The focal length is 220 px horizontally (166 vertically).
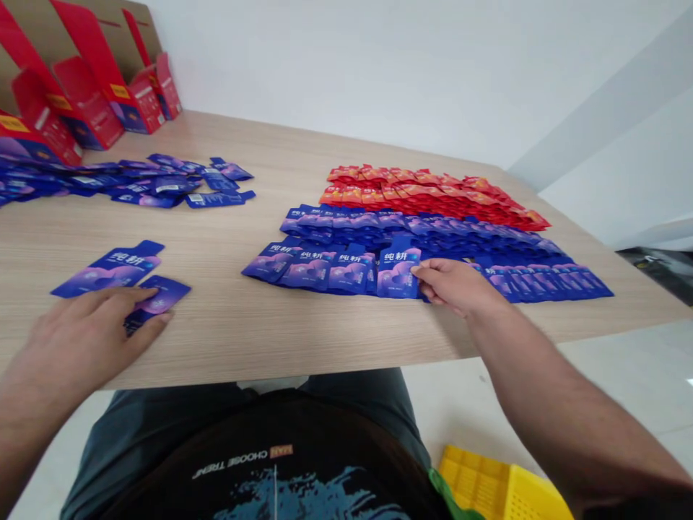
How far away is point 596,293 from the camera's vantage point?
1.668 feet

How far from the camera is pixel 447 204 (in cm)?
57.7

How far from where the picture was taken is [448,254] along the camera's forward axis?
1.651ft

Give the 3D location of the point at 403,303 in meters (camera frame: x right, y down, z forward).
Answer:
(0.100, 0.103, 0.406)

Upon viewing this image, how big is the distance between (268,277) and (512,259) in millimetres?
541

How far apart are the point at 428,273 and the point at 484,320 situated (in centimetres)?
10.0

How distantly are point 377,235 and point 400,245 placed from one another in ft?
0.266

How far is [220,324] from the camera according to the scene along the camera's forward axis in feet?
0.962

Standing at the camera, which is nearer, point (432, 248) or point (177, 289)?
point (177, 289)

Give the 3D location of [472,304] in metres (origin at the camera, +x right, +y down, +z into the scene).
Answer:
(0.154, 0.073, 0.288)

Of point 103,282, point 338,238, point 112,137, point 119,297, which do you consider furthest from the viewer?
point 112,137

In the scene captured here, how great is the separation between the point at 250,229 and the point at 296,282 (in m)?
0.184

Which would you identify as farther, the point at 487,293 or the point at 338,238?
the point at 338,238

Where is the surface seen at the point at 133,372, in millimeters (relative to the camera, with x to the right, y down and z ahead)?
(-234, 164, 230)

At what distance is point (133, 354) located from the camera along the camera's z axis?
0.759 ft

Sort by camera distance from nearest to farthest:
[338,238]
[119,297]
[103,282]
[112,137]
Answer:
1. [119,297]
2. [103,282]
3. [338,238]
4. [112,137]

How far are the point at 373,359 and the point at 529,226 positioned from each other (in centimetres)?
68.1

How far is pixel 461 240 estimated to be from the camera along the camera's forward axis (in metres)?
0.501

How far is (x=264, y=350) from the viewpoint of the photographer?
28.5 cm

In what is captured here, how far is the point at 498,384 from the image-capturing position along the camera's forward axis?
0.280m

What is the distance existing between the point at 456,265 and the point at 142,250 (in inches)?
18.80

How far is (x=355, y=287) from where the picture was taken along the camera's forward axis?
1.168ft

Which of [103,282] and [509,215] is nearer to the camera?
[103,282]
